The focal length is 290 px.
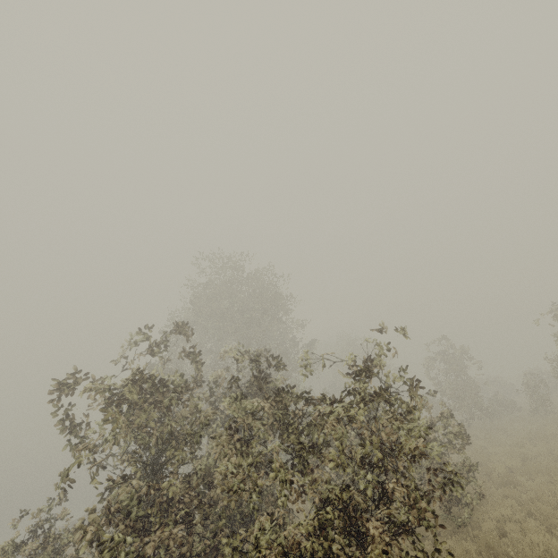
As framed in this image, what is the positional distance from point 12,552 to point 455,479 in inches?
425

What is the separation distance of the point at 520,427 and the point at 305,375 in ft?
71.3

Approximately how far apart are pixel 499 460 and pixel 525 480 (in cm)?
377

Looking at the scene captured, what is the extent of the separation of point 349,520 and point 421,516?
4.36 feet

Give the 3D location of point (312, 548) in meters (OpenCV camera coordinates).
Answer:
(0.60, 4.97, 5.25)

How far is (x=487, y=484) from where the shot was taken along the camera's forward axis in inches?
448

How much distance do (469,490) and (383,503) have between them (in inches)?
358

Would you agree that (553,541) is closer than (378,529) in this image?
No

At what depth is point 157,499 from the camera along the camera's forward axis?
6592 millimetres

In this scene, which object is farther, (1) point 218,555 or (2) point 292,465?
(1) point 218,555

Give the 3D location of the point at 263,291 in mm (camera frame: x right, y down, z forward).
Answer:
(-1292, 1115, 22923)

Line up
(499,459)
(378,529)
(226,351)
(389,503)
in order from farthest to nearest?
(499,459), (226,351), (389,503), (378,529)

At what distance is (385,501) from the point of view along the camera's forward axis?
226 inches

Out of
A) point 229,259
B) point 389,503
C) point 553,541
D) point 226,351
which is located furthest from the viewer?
point 229,259

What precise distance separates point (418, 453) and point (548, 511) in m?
7.17

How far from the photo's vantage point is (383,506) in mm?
5583

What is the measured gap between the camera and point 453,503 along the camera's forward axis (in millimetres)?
9022

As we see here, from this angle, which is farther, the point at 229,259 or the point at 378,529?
the point at 229,259

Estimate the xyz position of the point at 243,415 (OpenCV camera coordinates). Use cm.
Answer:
(-78, 299, 620)

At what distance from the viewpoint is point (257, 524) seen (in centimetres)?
537

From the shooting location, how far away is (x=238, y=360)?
7290 millimetres

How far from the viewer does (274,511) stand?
26.8ft
